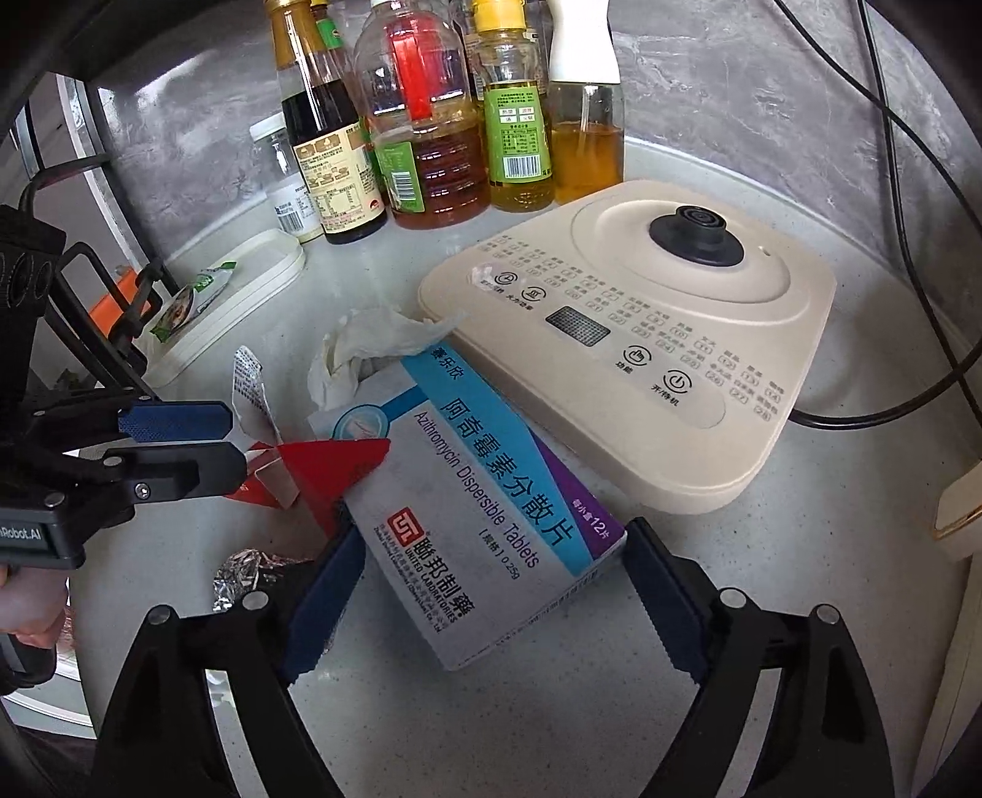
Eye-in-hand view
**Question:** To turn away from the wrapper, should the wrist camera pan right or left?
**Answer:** right

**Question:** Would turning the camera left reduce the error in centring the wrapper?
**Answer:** yes

